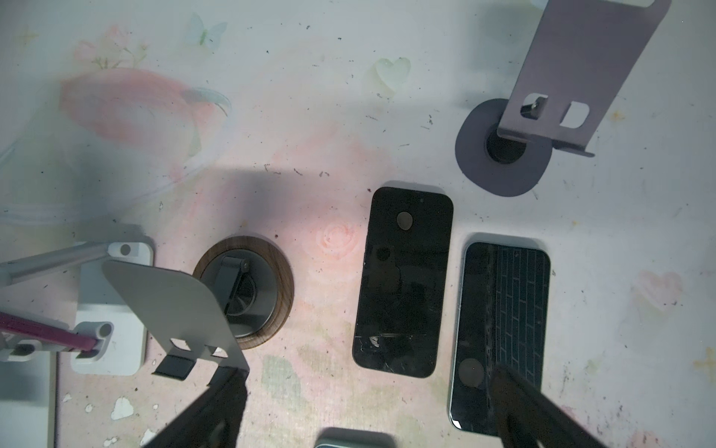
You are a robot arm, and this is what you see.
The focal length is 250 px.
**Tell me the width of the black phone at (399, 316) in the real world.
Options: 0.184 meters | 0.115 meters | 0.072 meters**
0.072 meters

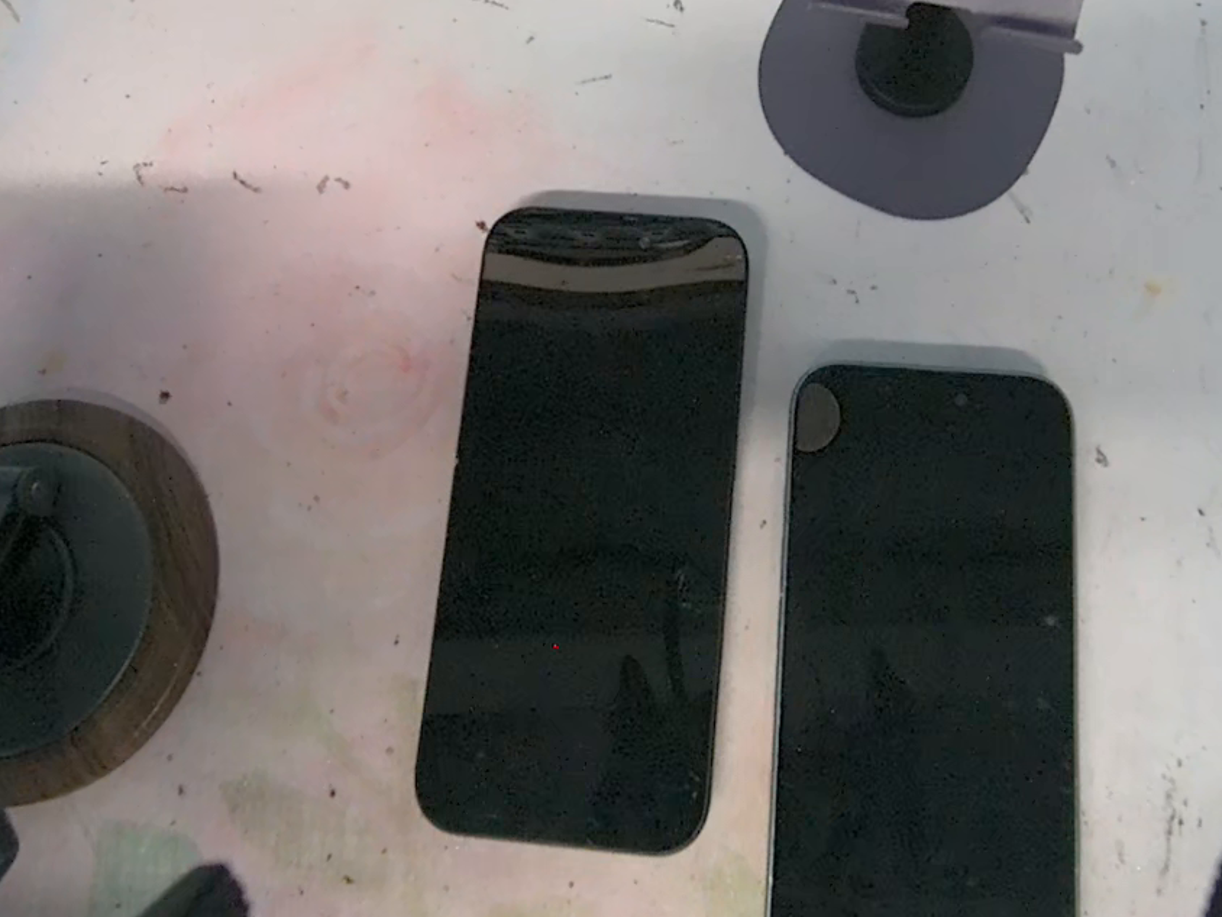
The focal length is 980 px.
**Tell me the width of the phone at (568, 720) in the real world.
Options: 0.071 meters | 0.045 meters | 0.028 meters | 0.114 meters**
0.071 meters

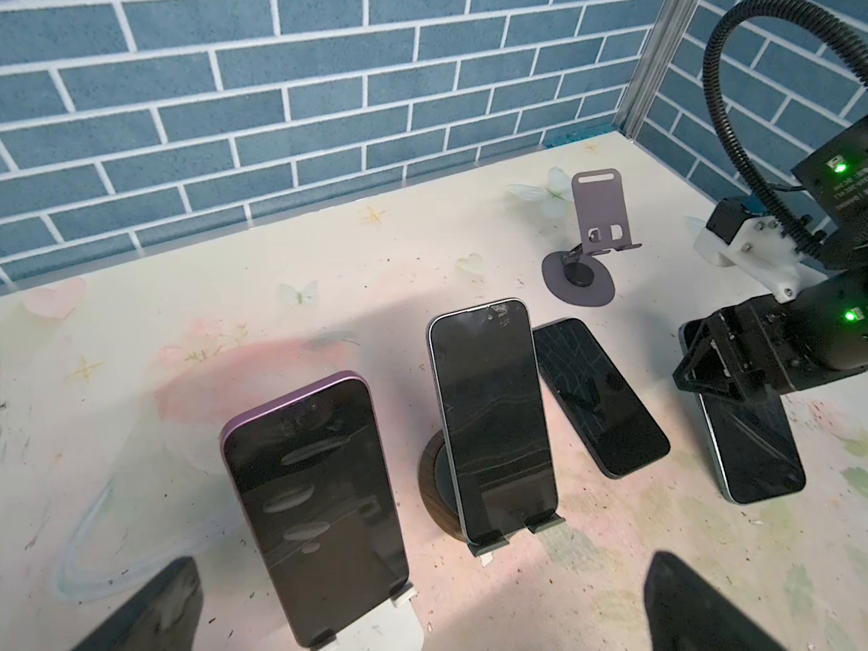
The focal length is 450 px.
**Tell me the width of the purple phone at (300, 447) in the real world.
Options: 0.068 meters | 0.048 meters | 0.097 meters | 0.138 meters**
0.068 meters

